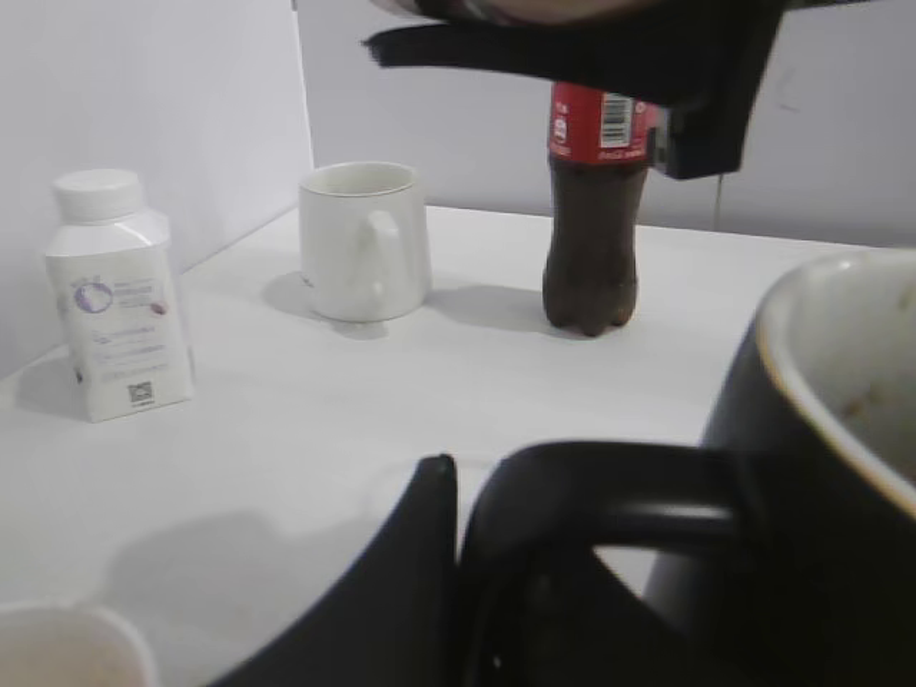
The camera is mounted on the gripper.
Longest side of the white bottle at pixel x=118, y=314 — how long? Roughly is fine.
5 in
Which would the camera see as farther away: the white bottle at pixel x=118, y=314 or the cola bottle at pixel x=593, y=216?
The cola bottle
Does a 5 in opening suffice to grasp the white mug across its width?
Yes
